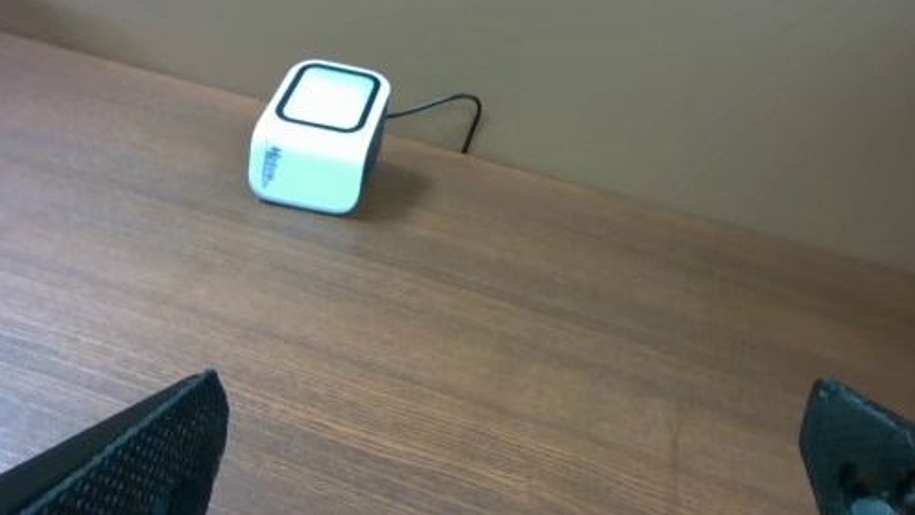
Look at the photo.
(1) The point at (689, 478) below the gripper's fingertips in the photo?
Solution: yes
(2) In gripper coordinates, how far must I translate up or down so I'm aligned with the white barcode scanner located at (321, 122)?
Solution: down by 7.9 centimetres
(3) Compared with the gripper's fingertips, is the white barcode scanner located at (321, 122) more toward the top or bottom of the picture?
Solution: top
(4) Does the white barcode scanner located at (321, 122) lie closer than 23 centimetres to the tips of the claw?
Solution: no
